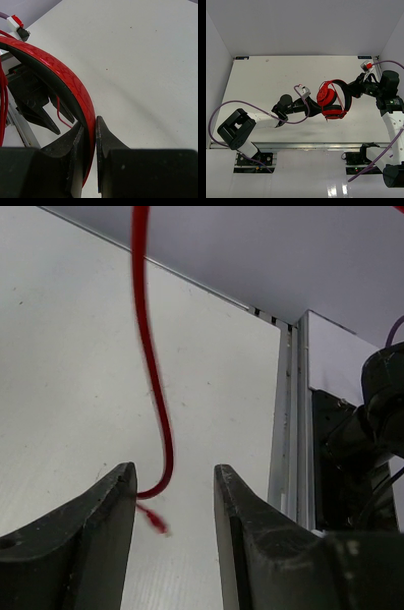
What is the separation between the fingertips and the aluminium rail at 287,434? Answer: 0.334 m
